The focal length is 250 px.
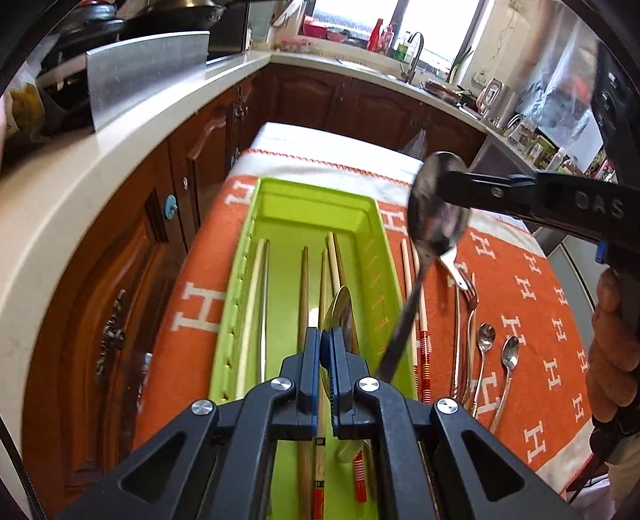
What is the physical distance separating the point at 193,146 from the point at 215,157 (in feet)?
0.515

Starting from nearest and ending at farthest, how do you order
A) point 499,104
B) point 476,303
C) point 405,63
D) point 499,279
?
point 476,303 < point 499,279 < point 499,104 < point 405,63

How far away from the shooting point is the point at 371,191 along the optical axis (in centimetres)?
34.1

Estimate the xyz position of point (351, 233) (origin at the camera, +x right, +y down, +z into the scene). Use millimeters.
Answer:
(34, -28, 267)

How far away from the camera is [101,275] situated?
0.589ft

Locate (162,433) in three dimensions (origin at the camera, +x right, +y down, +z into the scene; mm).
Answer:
(-45, 49, 49)

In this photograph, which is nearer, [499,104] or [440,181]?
[440,181]

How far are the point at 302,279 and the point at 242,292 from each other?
6.0 cm

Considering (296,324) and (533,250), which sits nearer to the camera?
(296,324)

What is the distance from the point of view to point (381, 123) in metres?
1.007

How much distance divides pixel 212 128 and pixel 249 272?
1.382ft

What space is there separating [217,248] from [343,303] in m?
0.139

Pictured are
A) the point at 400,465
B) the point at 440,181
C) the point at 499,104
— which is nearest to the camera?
the point at 400,465

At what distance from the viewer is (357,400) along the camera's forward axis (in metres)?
0.074

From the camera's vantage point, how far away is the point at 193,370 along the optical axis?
14.5cm

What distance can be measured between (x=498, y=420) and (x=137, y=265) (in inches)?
17.46

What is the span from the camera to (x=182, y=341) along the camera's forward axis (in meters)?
0.155

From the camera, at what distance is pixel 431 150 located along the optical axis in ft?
3.594

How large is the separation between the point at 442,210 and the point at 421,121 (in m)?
1.131

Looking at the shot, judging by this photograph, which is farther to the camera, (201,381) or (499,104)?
(499,104)

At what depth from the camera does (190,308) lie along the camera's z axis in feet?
0.570

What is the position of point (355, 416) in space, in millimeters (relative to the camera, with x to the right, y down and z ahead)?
(11, 48, 67)

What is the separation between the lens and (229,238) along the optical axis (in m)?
0.225
